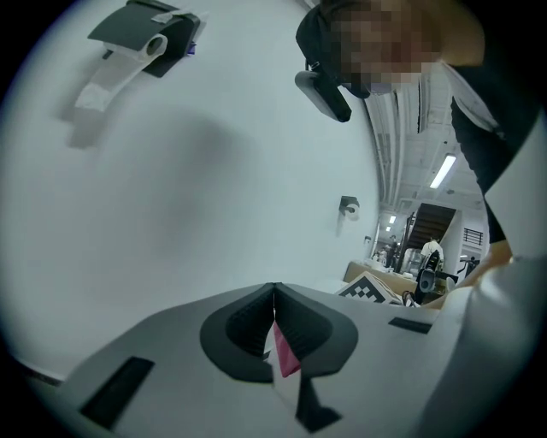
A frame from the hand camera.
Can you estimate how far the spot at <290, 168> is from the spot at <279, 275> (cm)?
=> About 39 cm.
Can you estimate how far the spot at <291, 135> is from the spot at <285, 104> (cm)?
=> About 11 cm.
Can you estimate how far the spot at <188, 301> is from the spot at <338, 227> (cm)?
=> About 89 cm.
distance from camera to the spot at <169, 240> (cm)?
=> It's 22 cm away.
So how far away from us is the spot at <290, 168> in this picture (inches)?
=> I'd estimate 17 in.
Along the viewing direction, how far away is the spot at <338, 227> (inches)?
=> 33 in, roughly.
